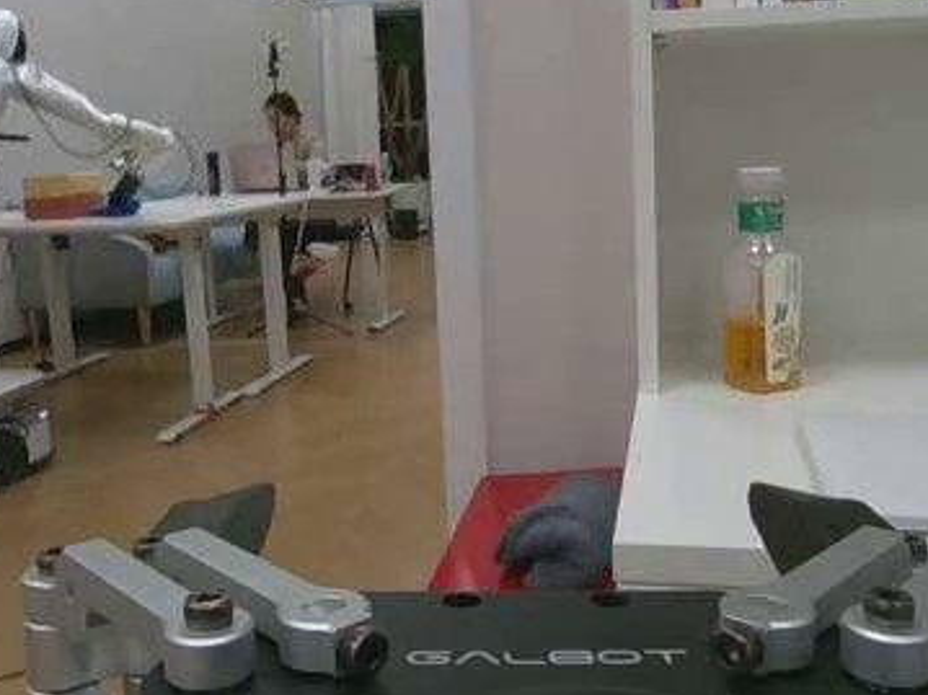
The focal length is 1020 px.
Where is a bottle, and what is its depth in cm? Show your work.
Pixel: (758, 269)
Edges: (762, 169), (762, 391)
Span in the image = 391 - 169 = 222 px
Physical span ≈ 19.9 cm
Depth = focal length · physical span / span in the image = 1020 · 19.9 / 222 = 91.4 cm
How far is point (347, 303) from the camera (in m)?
5.73
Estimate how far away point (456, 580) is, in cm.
94.4
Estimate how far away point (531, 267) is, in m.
1.20
